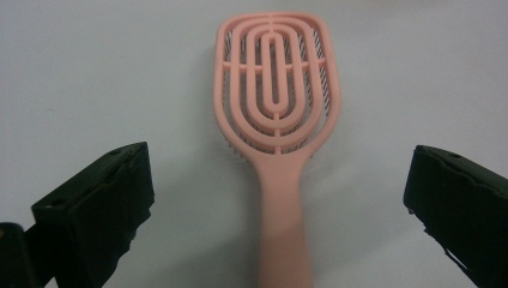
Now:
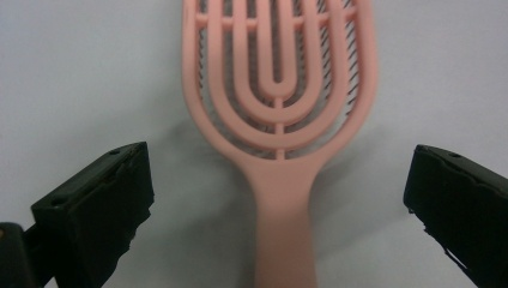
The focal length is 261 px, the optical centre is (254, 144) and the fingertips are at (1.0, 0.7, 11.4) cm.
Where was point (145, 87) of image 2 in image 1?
[182, 114]
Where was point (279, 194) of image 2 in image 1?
[277, 179]
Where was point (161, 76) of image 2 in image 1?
[196, 104]
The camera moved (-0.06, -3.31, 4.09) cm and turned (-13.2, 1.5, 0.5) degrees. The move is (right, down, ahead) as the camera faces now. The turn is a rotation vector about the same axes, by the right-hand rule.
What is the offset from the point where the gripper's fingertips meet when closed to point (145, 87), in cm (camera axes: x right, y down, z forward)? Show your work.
In image 1: (182, 114)
Lens distortion: small
Corrected for the turn = (182, 114) rotated by (13.2, -1.5, -0.5) degrees = (170, 50)
Shift in y = 50 - 87 = -37 px
Pixels from centre = 50 - 144 = -94 px
Depth = (focal length · move down - pixels from centre · move ahead) / shift = (261 · (-3.31) - (-94) · 4.09) / (-37) = (-863.91 - (-384.46)) / (-37) = -479.45 / (-37) = 13.0 cm
Right of the camera = (x - centre x) · depth / focal length = (145 - 254) · 13.0 / 261 = -5.4 cm
Down from the camera = (y - centre y) · depth / focal length = (87 - 144) · 13.0 / 261 = -2.8 cm
From the fingertips = (right, down, depth) - fingertips = (-5.4, -2.8, 13.0) - (1.0, 0.7, 11.4) = (-6.4, -3.5, 1.6) cm
If I closed now, would that point be between the fingertips? no
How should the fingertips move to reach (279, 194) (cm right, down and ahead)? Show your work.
In image 1: (277, 179)
Lens distortion: small
Corrected for the turn = (277, 179) rotated by (13.2, -1.5, -0.5) degrees = (270, 118)
Shift in y = 118 - 194 = -76 px
Pixels from centre = 118 - 144 = -26 px
Depth = (focal length · move down - pixels from centre · move ahead) / shift = (261 · (-3.31) - (-26) · 4.09) / (-76) = (-863.91 - (-106.34)) / (-76) = -757.57 / (-76) = 10.0 cm
Right of the camera = (x - centre x) · depth / focal length = (279 - 254) · 10.0 / 261 = 1.0 cm
Down from the camera = (y - centre y) · depth / focal length = (194 - 144) · 10.0 / 261 = 1.9 cm
From the fingertips = (right, down, depth) - fingertips = (1.0, 1.9, 10.0) - (1.0, 0.7, 11.4) = (0.0, 1.2, -1.4) cm
If I closed now, would that point be between the fingertips? yes
